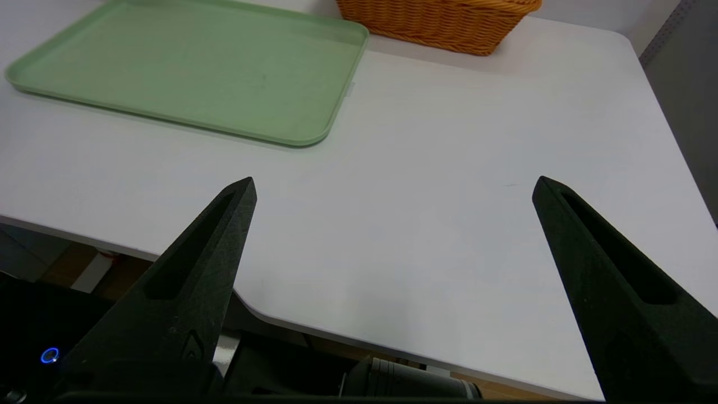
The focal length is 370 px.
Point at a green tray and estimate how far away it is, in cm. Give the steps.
Pixel: (230, 66)
Edge pixels: (62, 30), (346, 88)
Size in the image = √((346 - 62)² + (88 - 30)²) = 290 px
Physical size ≈ 38.1 cm
Depth = focal length · physical size / size in the image = 370 · 38.1 / 290 = 48.6 cm
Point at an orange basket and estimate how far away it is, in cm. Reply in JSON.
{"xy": [460, 26], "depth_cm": 48.4}
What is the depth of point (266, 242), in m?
0.309
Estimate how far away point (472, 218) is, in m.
0.340
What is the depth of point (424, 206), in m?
0.344
